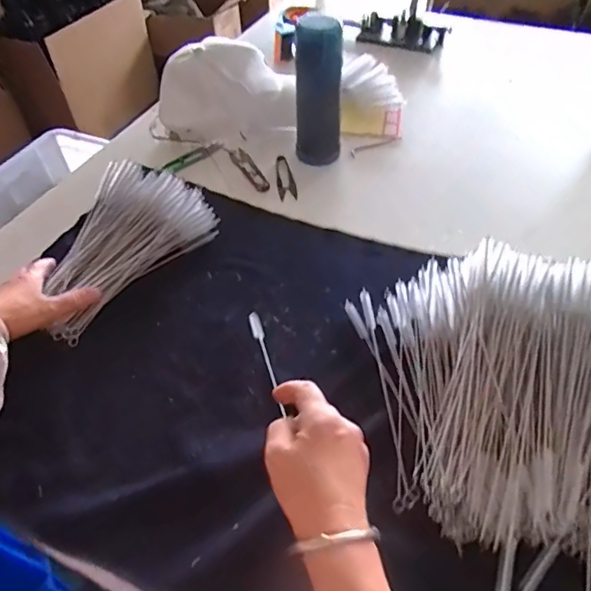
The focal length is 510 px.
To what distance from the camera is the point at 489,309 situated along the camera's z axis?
0.48 m

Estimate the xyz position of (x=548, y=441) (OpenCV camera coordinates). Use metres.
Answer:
(0.210, 0.122, 0.421)

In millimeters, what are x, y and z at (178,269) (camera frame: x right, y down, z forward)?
(-147, -32, 636)

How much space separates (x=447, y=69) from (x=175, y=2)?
145.5 cm

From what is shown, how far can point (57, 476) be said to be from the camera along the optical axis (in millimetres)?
477

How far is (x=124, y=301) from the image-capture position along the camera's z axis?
0.61 meters

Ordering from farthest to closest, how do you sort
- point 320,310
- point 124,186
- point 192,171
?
point 192,171 → point 124,186 → point 320,310

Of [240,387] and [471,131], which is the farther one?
[471,131]

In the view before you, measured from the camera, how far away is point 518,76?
3.117 feet

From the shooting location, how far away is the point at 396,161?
1.06 m

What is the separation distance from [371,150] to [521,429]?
51.3 cm

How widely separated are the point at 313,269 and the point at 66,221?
382 mm

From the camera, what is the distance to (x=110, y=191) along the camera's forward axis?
68.2 cm

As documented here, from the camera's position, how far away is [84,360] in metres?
0.56

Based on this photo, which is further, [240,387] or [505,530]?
[240,387]

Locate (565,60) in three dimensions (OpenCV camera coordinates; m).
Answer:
(0.499, -0.433, 0.935)

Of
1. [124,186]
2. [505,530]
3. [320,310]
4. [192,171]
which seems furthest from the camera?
[192,171]

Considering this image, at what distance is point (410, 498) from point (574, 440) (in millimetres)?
146

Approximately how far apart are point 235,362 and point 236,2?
74.00 inches

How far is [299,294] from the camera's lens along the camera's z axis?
2.015 ft

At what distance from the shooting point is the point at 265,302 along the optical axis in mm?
610

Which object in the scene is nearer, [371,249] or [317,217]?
[371,249]

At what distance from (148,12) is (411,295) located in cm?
187.4
